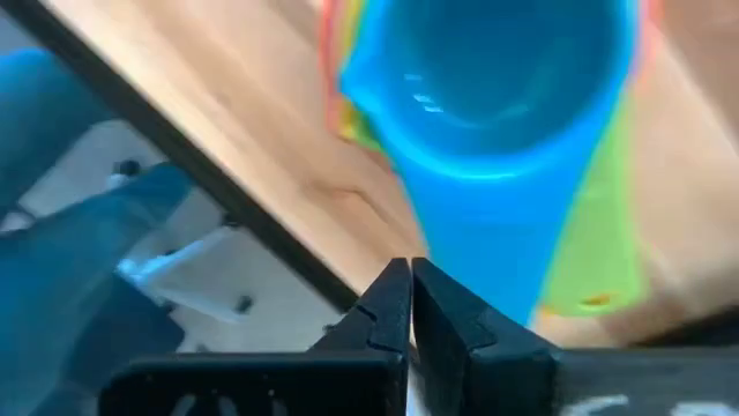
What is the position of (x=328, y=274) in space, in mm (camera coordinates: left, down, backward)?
(28, 38, -221)

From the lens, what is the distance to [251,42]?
0.167 m

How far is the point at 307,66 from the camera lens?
6.56 inches

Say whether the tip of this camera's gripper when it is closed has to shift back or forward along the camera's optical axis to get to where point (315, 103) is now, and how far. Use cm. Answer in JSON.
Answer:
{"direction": "forward", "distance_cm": 6.5}

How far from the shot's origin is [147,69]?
18.3 cm

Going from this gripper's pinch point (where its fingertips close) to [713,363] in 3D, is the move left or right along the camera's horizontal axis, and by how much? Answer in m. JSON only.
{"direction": "right", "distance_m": 0.021}

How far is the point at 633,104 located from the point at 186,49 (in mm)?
196

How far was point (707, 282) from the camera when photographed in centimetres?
17.6

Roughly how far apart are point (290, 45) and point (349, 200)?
7.8 centimetres

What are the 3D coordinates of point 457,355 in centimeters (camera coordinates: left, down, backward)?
(-1.4, 2.5, -6.4)

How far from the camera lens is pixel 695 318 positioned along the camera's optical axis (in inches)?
7.29

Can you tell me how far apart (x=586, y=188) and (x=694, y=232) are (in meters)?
0.053

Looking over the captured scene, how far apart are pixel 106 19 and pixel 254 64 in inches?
2.96

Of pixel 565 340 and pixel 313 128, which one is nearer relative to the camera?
pixel 313 128

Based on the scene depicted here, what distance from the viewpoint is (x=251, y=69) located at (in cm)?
17.3

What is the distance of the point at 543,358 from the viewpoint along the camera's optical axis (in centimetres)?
3.8

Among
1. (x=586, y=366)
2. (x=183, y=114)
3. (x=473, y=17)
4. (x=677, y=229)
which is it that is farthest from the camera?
(x=183, y=114)

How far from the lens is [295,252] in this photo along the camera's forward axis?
218mm

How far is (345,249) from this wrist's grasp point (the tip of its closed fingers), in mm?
104

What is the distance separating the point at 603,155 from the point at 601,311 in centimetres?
8.6

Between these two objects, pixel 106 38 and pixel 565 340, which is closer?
pixel 106 38

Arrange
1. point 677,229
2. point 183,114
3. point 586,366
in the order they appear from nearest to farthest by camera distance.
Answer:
point 586,366, point 677,229, point 183,114

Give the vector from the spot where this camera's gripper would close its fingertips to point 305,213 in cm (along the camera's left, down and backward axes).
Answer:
(4.9, -1.6, -9.4)

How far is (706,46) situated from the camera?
13.5cm

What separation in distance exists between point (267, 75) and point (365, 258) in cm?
10.6

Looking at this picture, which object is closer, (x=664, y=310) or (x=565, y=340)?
(x=664, y=310)

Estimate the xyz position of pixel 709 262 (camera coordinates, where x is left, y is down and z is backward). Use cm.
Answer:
(-15.3, 2.5, -17.1)
